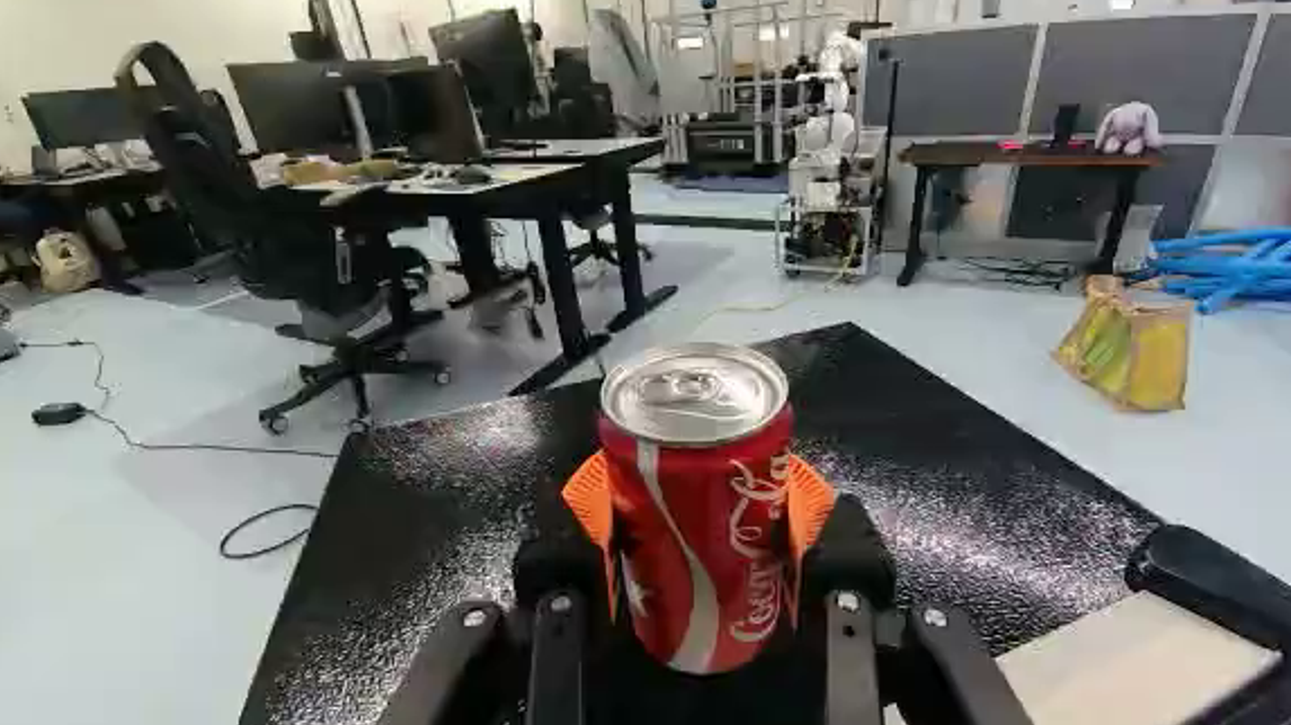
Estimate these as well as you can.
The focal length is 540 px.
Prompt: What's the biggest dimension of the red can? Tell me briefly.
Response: Somewhere around 0.12 m.

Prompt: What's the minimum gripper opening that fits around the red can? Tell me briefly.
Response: Just about 0.05 m.

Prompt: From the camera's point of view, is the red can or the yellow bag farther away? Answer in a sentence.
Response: The yellow bag lies farther out.

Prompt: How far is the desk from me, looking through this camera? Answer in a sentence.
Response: It's roughly 2.44 m from the lens.

